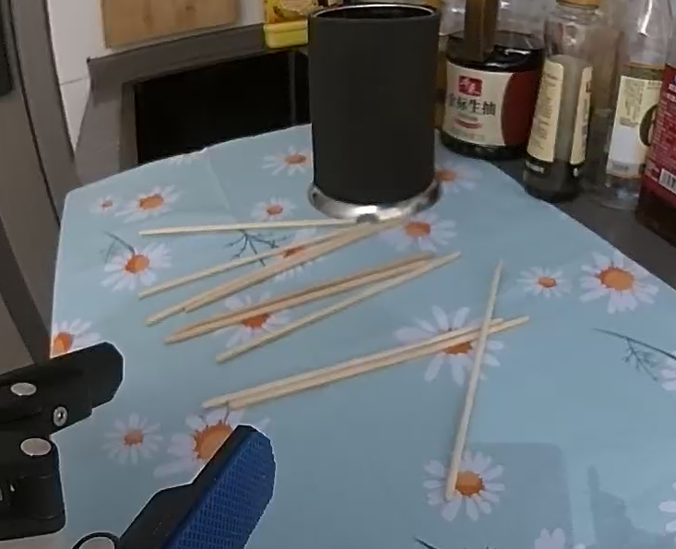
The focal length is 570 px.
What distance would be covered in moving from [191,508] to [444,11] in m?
0.579

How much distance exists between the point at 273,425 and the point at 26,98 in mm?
948

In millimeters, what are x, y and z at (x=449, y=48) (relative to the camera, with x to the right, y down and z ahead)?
(102, -224, 523)

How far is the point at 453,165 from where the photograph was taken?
0.542 meters

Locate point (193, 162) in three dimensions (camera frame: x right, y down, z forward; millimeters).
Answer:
(-160, -117, 593)

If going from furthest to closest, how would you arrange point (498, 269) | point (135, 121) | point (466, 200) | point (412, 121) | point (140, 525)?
point (135, 121) → point (466, 200) → point (412, 121) → point (498, 269) → point (140, 525)

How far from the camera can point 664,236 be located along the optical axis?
16.21 inches

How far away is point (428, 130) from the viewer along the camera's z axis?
1.492ft

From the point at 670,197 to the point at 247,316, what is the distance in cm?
33.6

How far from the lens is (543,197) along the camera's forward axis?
472 millimetres

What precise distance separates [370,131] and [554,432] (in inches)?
10.74

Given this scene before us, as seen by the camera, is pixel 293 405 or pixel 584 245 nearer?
pixel 293 405

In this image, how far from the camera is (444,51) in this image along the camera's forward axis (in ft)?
1.831

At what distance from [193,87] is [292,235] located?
62.3cm

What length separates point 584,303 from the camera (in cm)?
35.8

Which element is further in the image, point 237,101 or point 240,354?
point 237,101

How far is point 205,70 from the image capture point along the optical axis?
950mm

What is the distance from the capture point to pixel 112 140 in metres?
0.689

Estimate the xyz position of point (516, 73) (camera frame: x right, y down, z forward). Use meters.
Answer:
(0.161, -0.191, 0.491)

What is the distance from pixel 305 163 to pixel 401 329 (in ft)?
0.874

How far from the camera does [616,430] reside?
0.888 ft

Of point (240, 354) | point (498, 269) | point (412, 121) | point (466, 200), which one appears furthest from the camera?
point (466, 200)

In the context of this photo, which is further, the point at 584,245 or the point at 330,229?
the point at 330,229
